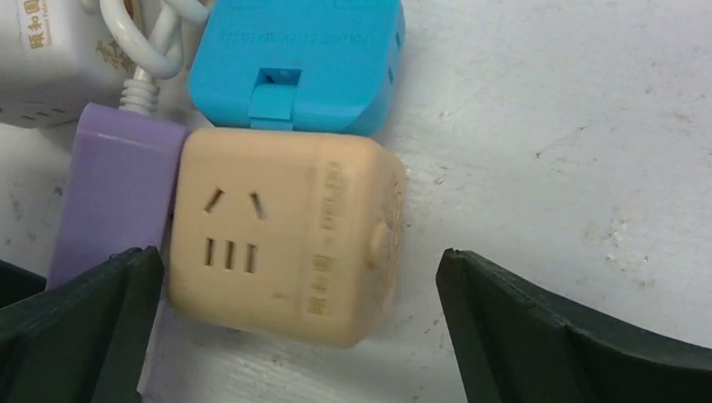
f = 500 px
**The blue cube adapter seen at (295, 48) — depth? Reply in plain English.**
About 15.5 cm.

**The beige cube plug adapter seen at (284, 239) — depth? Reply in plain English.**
About 13.4 cm.

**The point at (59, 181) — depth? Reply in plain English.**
About 20.0 cm.

